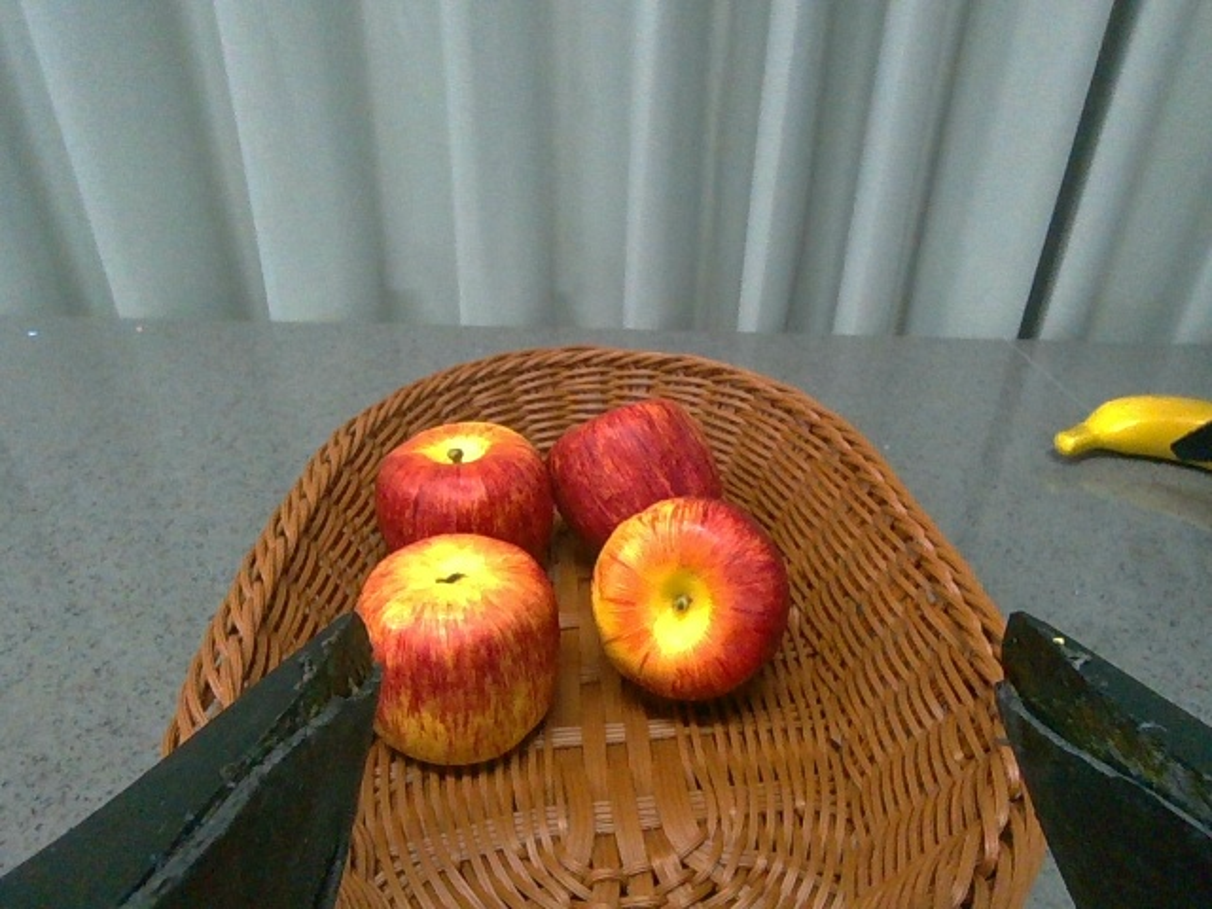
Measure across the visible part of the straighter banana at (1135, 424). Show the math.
Actual span ≈ 3.8 cm
Edge pixels: (1133, 456), (1138, 395)
Span in pixels = √((1138 − 1133)² + (456 − 395)²) = 61 px
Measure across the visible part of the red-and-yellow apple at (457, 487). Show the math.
Actual span ≈ 6.8 cm
Edge pixels: (375, 482), (549, 493)
Span in pixels = √((549 − 375)² + (493 − 482)²) = 174 px
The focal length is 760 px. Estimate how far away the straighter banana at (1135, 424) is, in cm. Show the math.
Depth = focal length × actual span ÷ span in pixels = 760 × 3.8 ÷ 61 = 47.3 cm
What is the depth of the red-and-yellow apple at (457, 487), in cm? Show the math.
Depth = focal length × actual span ÷ span in pixels = 760 × 6.8 ÷ 174 = 29.7 cm
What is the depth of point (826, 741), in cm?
25.8
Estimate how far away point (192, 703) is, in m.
0.203
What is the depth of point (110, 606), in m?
0.329
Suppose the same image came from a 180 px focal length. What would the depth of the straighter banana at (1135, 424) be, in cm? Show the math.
Depth = focal length × actual span ÷ span in pixels = 180 × 3.8 ÷ 61 = 11.2 cm
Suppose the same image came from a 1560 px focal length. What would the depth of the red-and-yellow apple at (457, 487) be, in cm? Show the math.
Depth = focal length × actual span ÷ span in pixels = 1560 × 6.8 ÷ 174 = 61.0 cm
